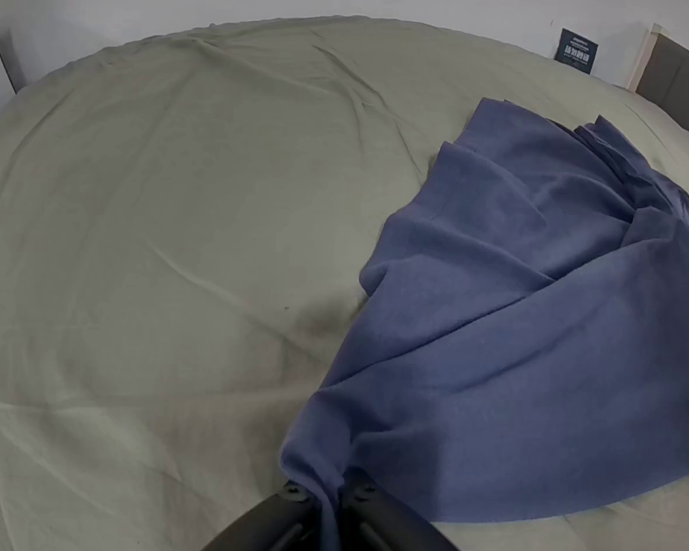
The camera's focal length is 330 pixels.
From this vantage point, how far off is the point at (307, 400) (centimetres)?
About 12.5 centimeters.
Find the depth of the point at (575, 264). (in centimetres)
About 18.0 centimeters.
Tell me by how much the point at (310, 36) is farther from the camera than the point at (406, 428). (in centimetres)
About 36.5 centimeters.
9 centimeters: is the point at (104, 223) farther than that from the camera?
Yes.
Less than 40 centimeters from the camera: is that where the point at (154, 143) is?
Yes.
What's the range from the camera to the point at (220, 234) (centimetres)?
About 17.7 centimeters.
